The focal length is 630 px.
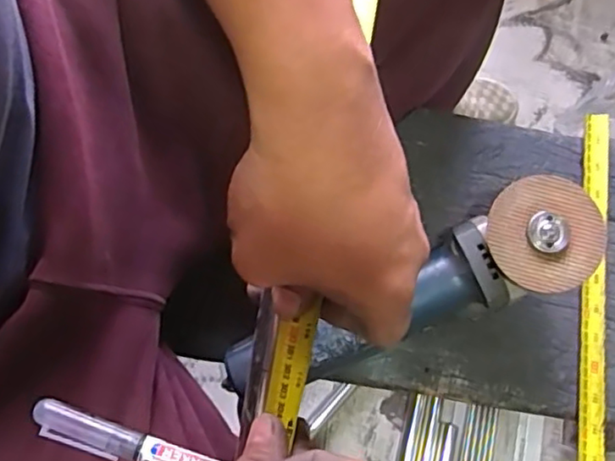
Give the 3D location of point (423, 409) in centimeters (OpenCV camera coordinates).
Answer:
(16.6, 25.5, 88.2)

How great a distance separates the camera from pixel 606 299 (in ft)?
1.724

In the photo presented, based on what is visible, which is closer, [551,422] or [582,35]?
[551,422]

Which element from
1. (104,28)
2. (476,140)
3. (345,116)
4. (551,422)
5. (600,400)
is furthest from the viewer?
(551,422)

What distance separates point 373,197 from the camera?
263mm

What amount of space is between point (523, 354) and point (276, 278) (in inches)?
12.59

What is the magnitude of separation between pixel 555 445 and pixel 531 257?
1.767ft

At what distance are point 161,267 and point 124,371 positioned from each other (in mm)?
72

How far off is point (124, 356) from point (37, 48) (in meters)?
0.179

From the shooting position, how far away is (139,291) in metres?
0.398

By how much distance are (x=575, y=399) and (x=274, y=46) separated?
0.416 metres

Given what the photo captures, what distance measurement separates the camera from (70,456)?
32.4 cm

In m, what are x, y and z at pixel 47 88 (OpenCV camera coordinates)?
(-0.137, -0.075, 0.345)

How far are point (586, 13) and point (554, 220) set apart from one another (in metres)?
0.715

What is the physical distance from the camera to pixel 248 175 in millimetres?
264

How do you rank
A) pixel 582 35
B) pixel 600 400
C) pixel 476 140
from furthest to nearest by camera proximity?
1. pixel 582 35
2. pixel 476 140
3. pixel 600 400

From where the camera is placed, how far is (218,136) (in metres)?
0.419

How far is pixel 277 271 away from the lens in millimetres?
273

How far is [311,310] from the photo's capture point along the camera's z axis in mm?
325

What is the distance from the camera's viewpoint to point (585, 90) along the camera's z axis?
38.64 inches

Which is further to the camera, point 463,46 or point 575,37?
point 575,37

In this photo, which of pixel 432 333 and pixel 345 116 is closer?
pixel 345 116

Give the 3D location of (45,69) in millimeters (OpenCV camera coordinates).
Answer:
(-138, -84, 345)
